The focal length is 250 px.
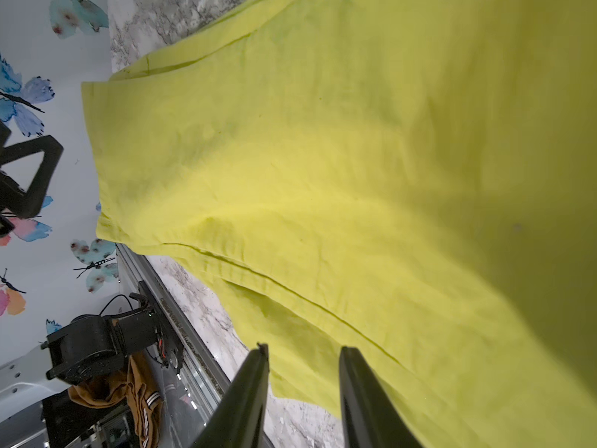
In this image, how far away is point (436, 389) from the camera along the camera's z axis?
0.128 m

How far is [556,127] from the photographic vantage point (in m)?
0.085

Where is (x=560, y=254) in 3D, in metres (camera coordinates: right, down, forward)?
(0.095, 0.010, 0.092)

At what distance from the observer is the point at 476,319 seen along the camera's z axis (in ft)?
0.369

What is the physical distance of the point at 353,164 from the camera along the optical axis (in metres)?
0.122

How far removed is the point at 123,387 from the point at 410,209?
0.760 m

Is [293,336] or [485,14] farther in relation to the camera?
[293,336]

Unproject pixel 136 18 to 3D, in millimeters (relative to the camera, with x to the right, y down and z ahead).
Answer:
(-235, -277, 357)

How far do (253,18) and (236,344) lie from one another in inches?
12.10

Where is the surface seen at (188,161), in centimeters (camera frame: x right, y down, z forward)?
(-9.3, -5.0, 21.1)

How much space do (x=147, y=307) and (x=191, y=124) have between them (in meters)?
0.411

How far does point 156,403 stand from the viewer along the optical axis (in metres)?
0.560

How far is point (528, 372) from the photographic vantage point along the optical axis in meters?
0.100

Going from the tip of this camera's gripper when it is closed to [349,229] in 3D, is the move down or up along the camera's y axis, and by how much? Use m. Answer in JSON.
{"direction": "up", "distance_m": 0.047}

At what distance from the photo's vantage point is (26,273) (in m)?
0.557

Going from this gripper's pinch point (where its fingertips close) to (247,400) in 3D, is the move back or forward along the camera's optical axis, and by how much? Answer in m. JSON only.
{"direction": "back", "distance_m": 0.023}

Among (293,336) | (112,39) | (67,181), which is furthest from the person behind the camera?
(67,181)

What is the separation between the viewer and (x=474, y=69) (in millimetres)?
88

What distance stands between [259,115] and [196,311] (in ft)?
1.044

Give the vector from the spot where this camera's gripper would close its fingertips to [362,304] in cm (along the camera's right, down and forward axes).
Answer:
(3.9, -0.5, 5.6)

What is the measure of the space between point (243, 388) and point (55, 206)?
70.8cm

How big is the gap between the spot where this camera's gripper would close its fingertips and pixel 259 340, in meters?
0.125

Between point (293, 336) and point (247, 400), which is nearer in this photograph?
point (247, 400)

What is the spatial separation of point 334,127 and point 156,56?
10.16 inches

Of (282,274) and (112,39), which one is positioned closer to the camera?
(282,274)

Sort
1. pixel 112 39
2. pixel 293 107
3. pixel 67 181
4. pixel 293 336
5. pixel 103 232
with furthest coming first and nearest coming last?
pixel 67 181
pixel 112 39
pixel 103 232
pixel 293 336
pixel 293 107

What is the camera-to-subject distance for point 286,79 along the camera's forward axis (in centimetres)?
13.9
